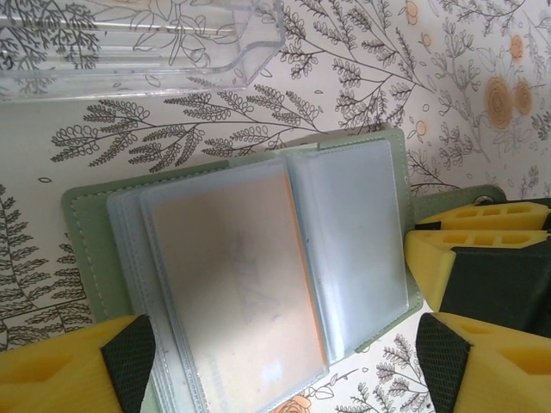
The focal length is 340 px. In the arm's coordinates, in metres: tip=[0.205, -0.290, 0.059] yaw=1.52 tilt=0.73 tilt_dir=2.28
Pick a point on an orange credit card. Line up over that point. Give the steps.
Orange credit card: pixel (232, 274)
Where the gripper would land: (229, 301)
Gap right in the picture ≈ 0.001 m
Gap up in the picture ≈ 0.010 m
Picture right, in the arm's axes = (cos(yaw), sin(yaw)) = (cos(1.52), sin(1.52)) = (0.051, 0.999)
Picture up, in the arm's axes = (-sin(yaw), cos(yaw)) = (-0.999, 0.051)
Move = gap right · picture right + gap up · picture up = 0.001 · (0.051, 0.999) + 0.010 · (-0.999, 0.051) = (-0.010, 0.002) m
Target = tip + move = (0.205, -0.290) + (-0.010, 0.002) = (0.195, -0.288) m
Distance to move = √((-0.010)² + 0.002²) = 0.010 m
Lined up to begin with (within 0.02 m)? 0.010 < 0.02, so yes
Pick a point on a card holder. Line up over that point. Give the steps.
Card holder: pixel (379, 155)
Where the gripper would land: (229, 301)
Gap right in the picture ≈ 0.083 m
Gap up in the picture ≈ 0.062 m
Picture right, in the arm's axes = (cos(yaw), sin(yaw)) = (cos(1.52), sin(1.52)) = (0.051, 0.999)
Picture up, in the arm's axes = (-sin(yaw), cos(yaw)) = (-0.999, 0.051)
Move = gap right · picture right + gap up · picture up = 0.083 · (0.051, 0.999) + 0.062 · (-0.999, 0.051) = (-0.058, 0.086) m
Target = tip + move = (0.205, -0.290) + (-0.058, 0.086) = (0.147, -0.204) m
Distance to move = √((-0.058)² + 0.086²) = 0.104 m
Lined up to begin with (within 0.02 m)? 0.104 ≥ 0.02, so no
